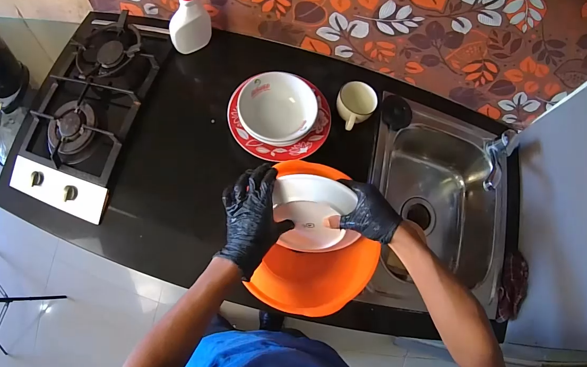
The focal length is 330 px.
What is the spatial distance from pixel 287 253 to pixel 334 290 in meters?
0.140

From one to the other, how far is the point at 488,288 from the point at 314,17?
2.499 feet

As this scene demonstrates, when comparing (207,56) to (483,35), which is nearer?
(483,35)

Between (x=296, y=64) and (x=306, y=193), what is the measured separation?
0.483 m

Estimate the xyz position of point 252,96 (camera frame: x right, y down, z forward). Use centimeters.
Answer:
(-8.4, -18.0, 65.7)

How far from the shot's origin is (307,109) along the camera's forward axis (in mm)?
658

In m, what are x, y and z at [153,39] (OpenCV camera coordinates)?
(-0.355, -0.366, 0.718)

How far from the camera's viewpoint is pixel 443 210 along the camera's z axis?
0.910 metres

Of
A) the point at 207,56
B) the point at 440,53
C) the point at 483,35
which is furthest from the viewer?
the point at 207,56

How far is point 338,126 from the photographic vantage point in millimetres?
810

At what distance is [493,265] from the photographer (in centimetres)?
67.7

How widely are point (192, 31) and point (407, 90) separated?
0.575m

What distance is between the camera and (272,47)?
0.815 m

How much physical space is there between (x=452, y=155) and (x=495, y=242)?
1.303 ft

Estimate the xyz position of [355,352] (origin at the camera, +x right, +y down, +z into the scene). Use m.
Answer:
(0.300, 0.807, 1.396)

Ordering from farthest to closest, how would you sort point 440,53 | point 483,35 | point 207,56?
point 207,56
point 440,53
point 483,35

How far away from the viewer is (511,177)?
2.503 feet

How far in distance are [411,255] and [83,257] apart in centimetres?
156.9

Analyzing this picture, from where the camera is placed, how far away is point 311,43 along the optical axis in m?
0.768

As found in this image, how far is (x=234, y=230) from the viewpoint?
1.577 feet

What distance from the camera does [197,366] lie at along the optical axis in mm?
484
